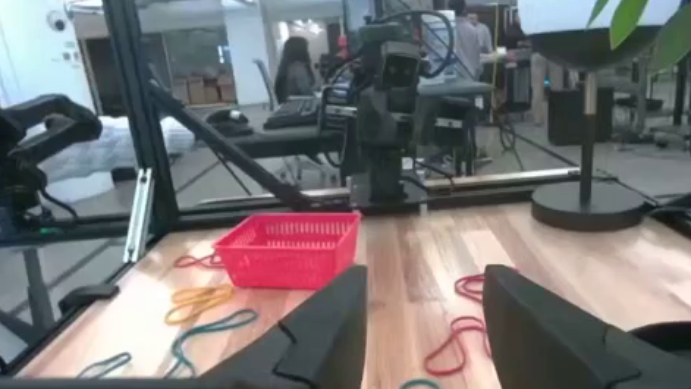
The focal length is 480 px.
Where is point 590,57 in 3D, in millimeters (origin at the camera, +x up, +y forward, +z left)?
(173, 581, -311)

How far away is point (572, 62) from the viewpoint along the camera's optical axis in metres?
0.601

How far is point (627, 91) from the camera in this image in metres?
5.017

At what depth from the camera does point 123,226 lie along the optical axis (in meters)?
0.801

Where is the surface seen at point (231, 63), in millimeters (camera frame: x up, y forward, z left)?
(1096, 4102, 950)

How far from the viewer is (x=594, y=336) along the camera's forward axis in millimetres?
68

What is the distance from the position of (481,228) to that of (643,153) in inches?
171.65

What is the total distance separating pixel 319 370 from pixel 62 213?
3.159ft

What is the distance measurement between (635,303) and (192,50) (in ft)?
13.489

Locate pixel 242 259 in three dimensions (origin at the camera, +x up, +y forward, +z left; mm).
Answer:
(-73, 546, 114)

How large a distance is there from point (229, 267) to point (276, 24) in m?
3.883

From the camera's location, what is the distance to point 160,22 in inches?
155.86

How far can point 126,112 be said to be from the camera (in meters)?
0.725

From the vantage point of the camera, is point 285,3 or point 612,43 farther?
point 285,3

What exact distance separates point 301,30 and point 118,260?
367.4cm

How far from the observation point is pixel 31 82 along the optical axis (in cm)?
365.8

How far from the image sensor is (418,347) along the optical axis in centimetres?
41.9

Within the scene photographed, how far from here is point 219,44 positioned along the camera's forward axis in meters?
4.062

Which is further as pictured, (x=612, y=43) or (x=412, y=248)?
(x=412, y=248)

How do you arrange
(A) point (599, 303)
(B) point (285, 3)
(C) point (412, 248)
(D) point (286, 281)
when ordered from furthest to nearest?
(B) point (285, 3) → (C) point (412, 248) → (D) point (286, 281) → (A) point (599, 303)

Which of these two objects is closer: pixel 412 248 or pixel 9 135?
pixel 412 248

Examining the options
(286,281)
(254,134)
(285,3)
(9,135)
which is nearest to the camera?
(286,281)

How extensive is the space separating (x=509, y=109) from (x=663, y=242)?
537.2 centimetres
